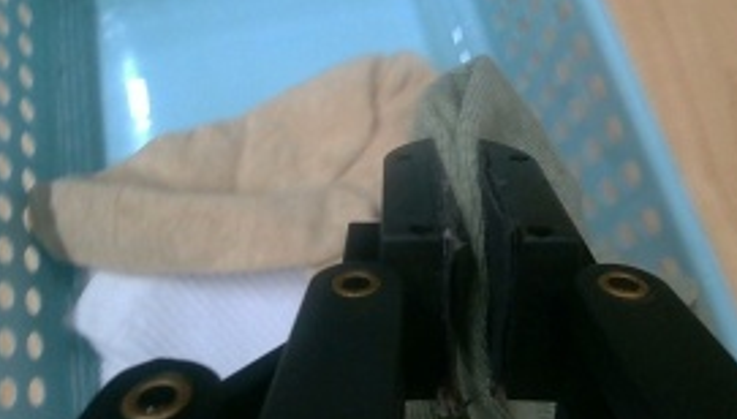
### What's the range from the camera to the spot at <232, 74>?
approximately 10.2 inches

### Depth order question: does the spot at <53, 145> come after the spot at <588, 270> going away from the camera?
yep

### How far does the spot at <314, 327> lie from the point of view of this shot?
approximately 2.5 inches

